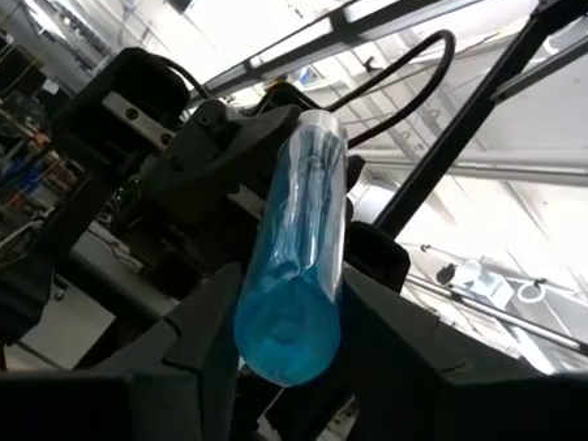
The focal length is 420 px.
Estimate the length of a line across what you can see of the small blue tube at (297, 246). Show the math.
Physical size: about 2.1 cm
Edge pixels: (255, 245), (342, 249)
Size in the image = sqrt((342 - 255)^2 + (249 - 245)^2) = 87 px
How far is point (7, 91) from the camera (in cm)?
457.2
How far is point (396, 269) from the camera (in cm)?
22.7
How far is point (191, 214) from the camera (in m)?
0.187
